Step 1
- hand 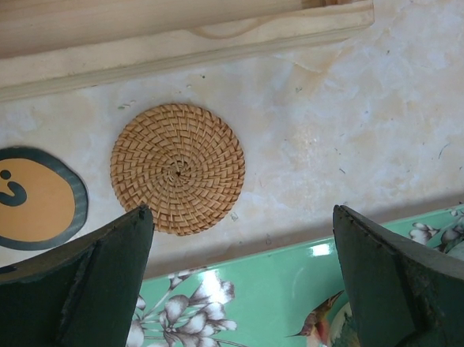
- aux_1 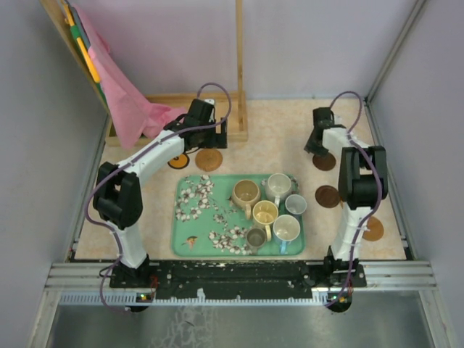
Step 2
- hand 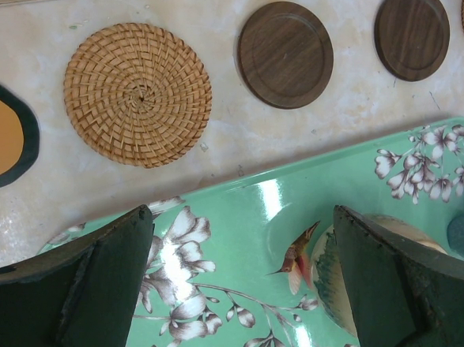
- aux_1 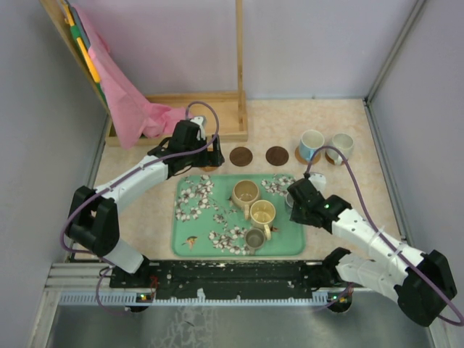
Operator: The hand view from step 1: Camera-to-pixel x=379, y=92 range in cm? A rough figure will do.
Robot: Around 27 centimetres
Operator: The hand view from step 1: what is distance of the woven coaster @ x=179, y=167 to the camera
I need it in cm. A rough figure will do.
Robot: Around 25 centimetres
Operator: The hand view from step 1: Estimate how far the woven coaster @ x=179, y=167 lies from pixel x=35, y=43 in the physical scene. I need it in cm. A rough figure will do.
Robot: Around 14 centimetres
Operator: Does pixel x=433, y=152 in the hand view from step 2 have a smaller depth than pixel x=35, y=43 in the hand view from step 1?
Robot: No
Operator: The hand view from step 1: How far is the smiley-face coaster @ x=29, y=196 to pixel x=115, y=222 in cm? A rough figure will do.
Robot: Around 17 centimetres
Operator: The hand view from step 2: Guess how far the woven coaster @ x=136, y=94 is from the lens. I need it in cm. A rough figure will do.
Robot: Around 23 centimetres
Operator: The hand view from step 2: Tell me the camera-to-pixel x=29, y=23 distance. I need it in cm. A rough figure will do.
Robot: Around 22 centimetres
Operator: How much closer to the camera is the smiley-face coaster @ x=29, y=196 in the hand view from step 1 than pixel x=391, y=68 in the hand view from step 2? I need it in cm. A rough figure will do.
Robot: 5 centimetres
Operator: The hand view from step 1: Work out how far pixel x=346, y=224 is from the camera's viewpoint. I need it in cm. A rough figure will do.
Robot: Around 13 centimetres
